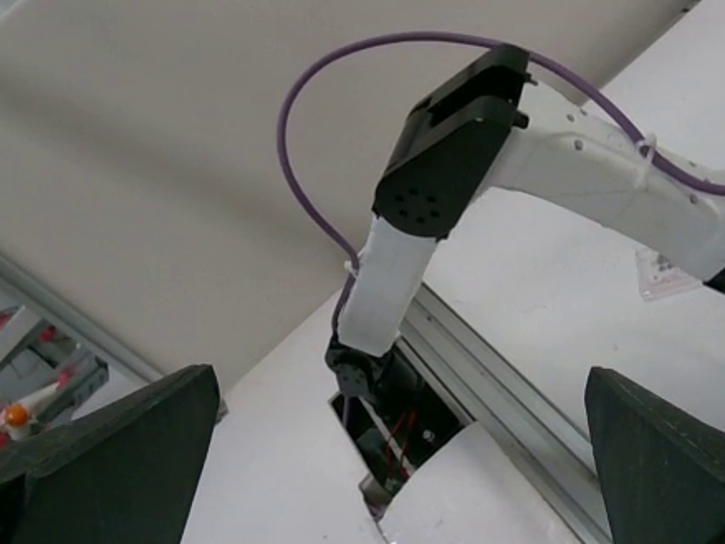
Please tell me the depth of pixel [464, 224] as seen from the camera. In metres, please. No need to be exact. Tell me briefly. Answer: In camera coordinates, pixel [464, 224] has a depth of 0.94 m.
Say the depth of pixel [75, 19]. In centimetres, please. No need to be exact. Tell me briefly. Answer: From where the picture was taken, pixel [75, 19] is about 77 cm away.
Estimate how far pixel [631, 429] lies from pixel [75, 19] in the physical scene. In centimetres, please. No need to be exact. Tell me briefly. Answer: Taking depth into account, pixel [75, 19] and pixel [631, 429] are 81 cm apart.
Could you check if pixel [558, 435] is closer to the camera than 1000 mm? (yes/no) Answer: yes
